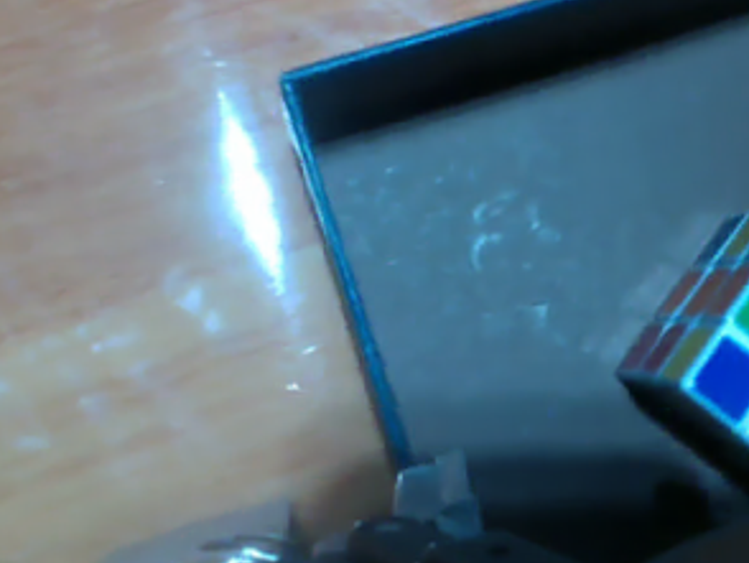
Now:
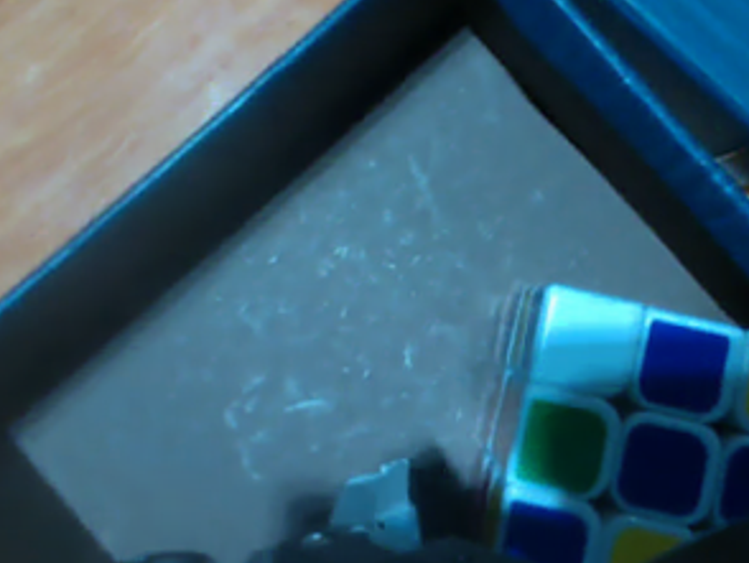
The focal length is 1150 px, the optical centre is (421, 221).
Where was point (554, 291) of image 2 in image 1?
out of view
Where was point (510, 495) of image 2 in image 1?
[723, 331]
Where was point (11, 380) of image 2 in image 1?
[362, 104]
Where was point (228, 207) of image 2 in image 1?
[553, 55]
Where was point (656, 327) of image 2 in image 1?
out of view
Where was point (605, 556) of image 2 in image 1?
out of view
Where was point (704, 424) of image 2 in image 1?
out of view
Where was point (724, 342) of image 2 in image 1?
out of view
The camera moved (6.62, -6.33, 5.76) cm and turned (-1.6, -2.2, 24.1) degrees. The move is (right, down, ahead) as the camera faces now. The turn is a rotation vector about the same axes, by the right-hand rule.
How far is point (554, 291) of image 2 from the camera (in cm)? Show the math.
Match in image 1: out of view, so can't triangulate
Depth by eye: about 20.9 cm
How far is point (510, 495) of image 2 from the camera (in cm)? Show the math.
Match in image 1: (723, 331)
Lens distortion: small
Corrected for the turn = (723, 331) rotated by (1.6, 2.2, -24.1) degrees = (781, 157)
Parallax in y = 157 - 495 = -338 px
Pixels from centre = 157 - 221 = -64 px
Depth = (focal length * move down - pixels from centre * move ahead) / parallax = (1150 * (-6.33) - (-64) * 5.76) / (-338) = (-7279.5 - (-368.64)) / (-338) = -6910.86 / (-338) = 20.4 cm
